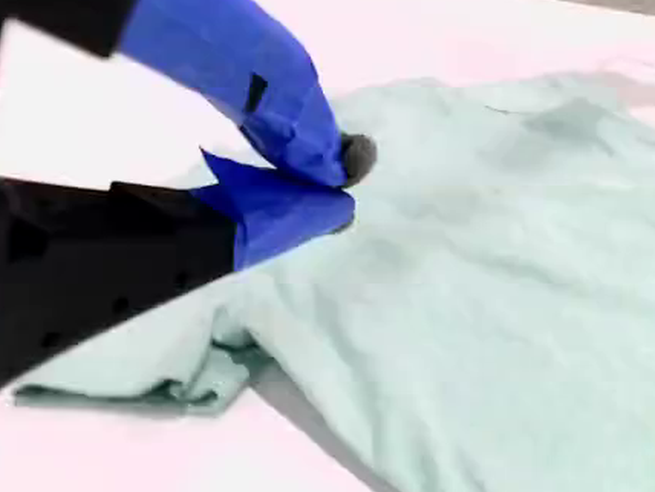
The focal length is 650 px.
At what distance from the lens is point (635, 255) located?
19.5 cm

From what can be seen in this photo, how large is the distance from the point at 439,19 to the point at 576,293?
0.219 m

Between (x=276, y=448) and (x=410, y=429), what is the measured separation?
3.3 cm

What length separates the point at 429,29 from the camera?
0.334 metres

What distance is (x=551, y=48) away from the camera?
306mm

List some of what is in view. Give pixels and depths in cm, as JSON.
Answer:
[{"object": "tshirt", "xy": [571, 296], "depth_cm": 18.3}]

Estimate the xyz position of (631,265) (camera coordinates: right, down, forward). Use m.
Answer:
(0.092, 0.007, 0.192)

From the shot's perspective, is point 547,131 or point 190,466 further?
point 547,131

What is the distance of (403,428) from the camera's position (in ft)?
0.525

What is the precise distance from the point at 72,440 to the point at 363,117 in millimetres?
166

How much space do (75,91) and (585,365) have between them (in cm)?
26.0

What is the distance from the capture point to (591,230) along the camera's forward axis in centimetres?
20.3

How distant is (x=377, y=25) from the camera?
345 mm

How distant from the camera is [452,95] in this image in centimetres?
27.8

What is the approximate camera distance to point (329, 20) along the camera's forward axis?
355 mm

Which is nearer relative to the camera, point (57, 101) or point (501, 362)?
point (501, 362)

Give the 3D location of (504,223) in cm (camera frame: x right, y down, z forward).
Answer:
(5.8, -0.8, 21.1)
